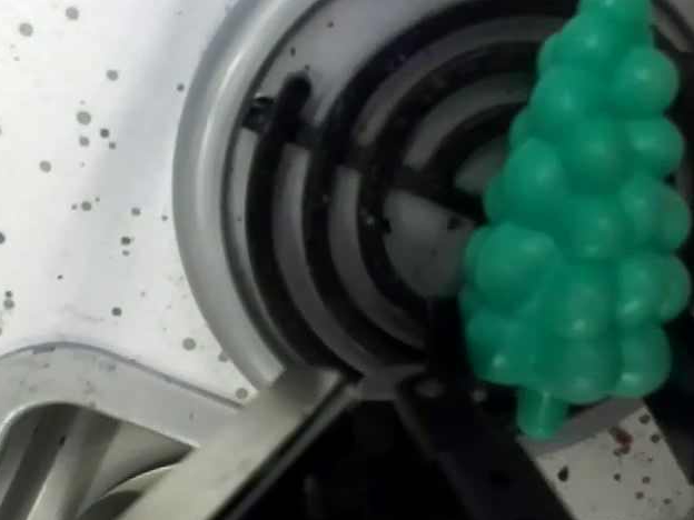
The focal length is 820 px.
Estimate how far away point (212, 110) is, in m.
0.17
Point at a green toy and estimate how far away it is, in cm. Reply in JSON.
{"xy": [576, 288], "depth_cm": 14.5}
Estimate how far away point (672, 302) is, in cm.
15.0
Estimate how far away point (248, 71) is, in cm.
17.1
